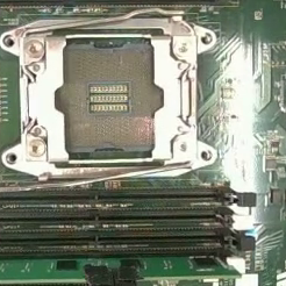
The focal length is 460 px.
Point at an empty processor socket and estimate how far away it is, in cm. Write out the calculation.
Position in the image: (109, 95)
Edge pixels: (19, 98), (195, 91)
Size in the image = √((195 - 19)² + (98 - 91)²) = 176 px
Real size ≈ 8.4 cm
Distance from the camera = focal length · real size / size in the image = 460 · 8.4 / 176 = 22.0 cm
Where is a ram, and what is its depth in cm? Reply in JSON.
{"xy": [13, 267], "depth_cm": 21.5}
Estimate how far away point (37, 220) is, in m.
0.226
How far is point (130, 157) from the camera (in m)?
0.223
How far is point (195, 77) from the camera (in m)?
0.220
